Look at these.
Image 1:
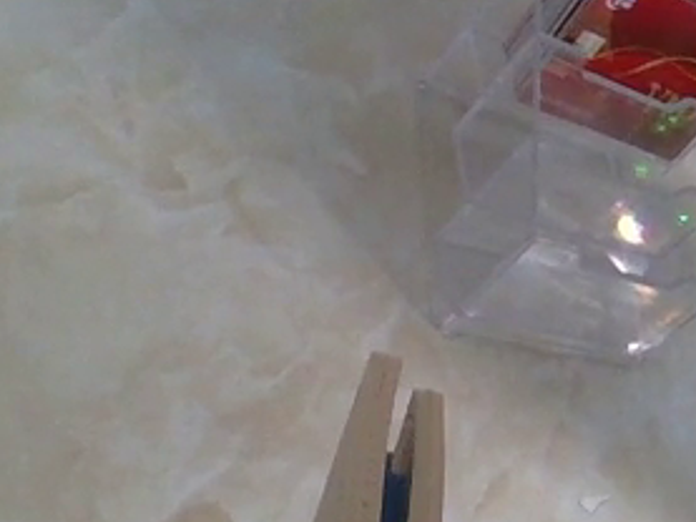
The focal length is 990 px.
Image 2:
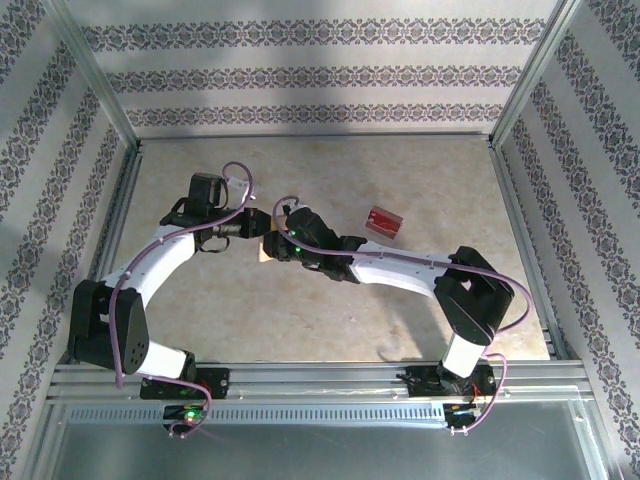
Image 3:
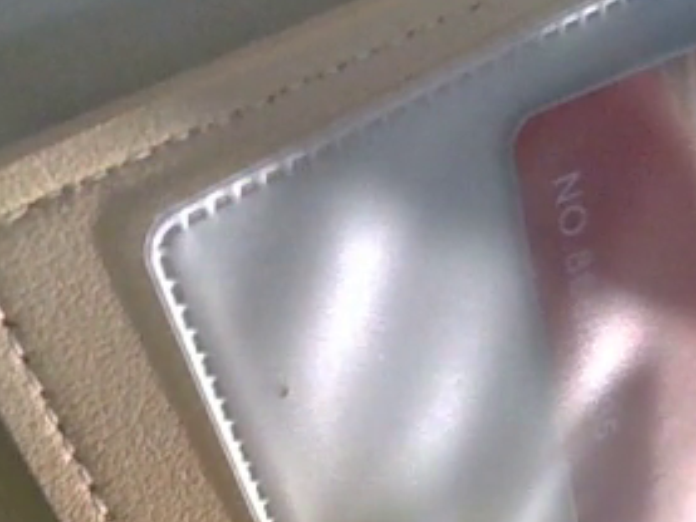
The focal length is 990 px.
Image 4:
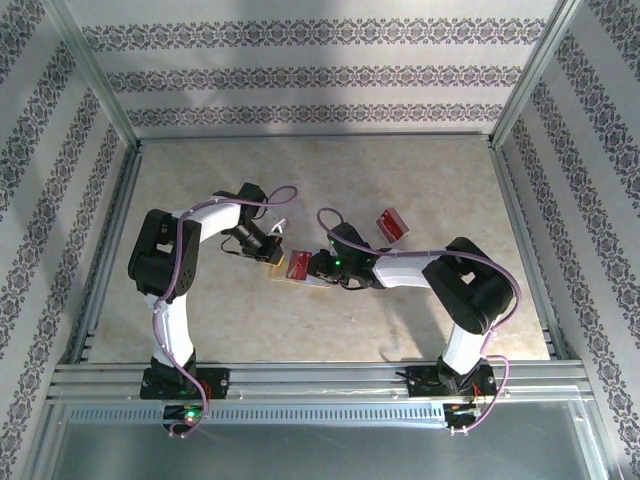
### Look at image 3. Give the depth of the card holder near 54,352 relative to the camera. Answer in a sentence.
The distance between the lens and the card holder near 54,352 is 7.1 centimetres.

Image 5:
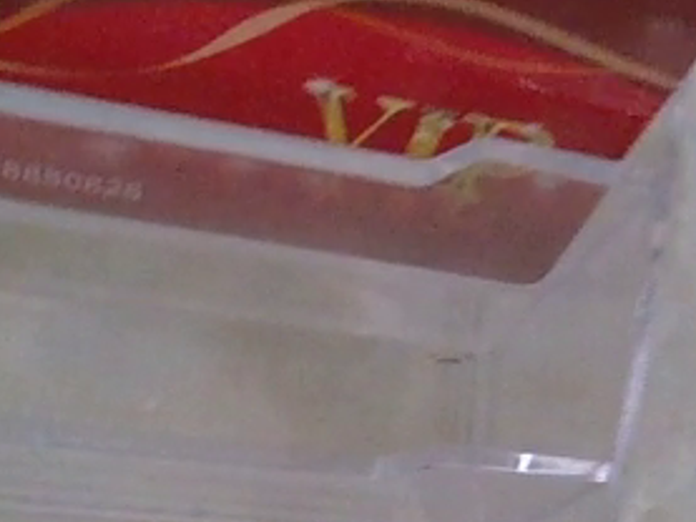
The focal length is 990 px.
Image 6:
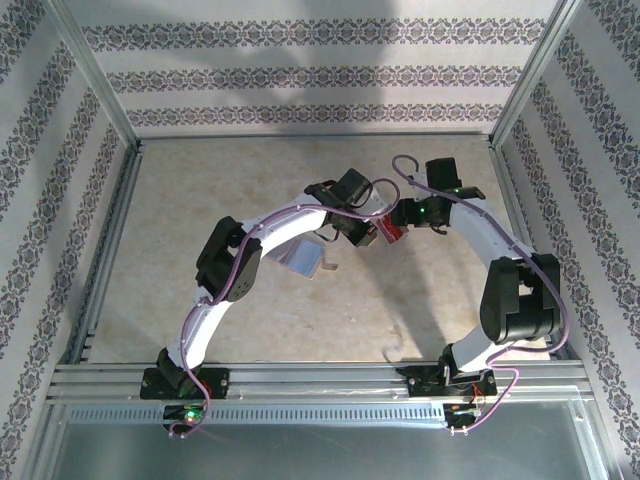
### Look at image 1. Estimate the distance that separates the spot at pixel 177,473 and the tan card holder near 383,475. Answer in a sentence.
The segment joining the spot at pixel 177,473 and the tan card holder near 383,475 has a length of 17.3 centimetres.

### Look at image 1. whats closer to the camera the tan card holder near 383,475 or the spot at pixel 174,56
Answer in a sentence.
In the depth comparison of the tan card holder near 383,475 and the spot at pixel 174,56, the closer one is the tan card holder near 383,475.

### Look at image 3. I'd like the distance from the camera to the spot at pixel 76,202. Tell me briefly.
The spot at pixel 76,202 sits 6.9 centimetres from the camera.

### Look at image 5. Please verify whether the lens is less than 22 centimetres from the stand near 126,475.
Yes.

